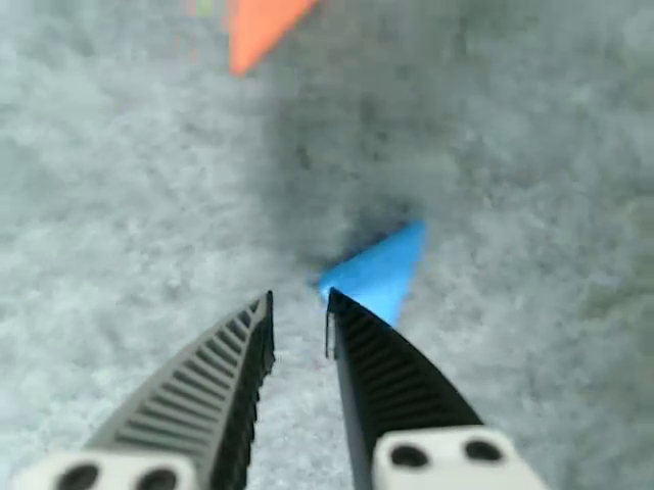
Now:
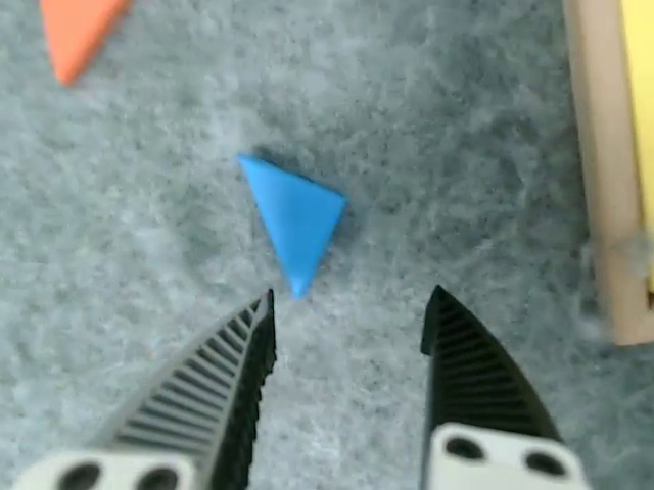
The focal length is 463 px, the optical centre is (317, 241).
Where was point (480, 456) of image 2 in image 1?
on the gripper
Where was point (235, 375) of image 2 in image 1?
on the gripper
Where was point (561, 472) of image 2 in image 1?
on the gripper
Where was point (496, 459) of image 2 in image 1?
on the gripper
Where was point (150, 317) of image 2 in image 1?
hidden
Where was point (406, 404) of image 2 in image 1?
hidden
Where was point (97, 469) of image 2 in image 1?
on the gripper
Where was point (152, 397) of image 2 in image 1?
on the gripper
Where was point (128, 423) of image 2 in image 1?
on the gripper
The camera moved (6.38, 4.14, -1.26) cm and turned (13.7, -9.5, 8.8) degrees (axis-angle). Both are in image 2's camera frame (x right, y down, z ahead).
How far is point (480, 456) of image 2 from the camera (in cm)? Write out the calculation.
In image 1: it moves with the camera, so can't triangulate
Depth by eye ~ 7.3 cm
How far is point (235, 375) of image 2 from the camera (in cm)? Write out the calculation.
In image 1: it moves with the camera, so can't triangulate
Depth by eye ~ 9.4 cm
